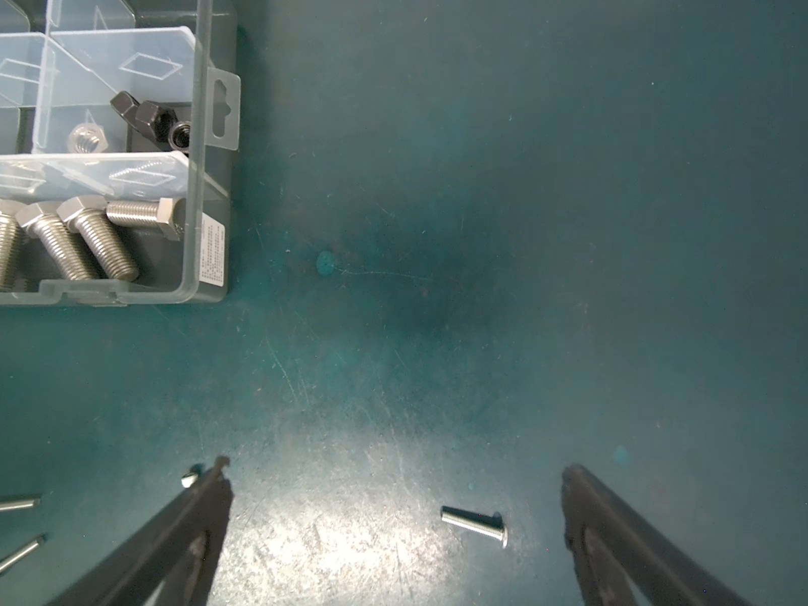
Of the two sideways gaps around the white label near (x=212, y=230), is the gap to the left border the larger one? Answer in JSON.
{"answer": "no"}

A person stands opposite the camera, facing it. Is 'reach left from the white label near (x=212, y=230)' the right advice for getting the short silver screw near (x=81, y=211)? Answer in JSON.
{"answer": "no"}

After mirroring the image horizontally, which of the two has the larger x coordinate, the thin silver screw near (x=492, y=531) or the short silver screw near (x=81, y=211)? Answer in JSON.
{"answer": "the short silver screw"}

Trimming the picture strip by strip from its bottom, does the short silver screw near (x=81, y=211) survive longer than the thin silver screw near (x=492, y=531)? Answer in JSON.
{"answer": "yes"}

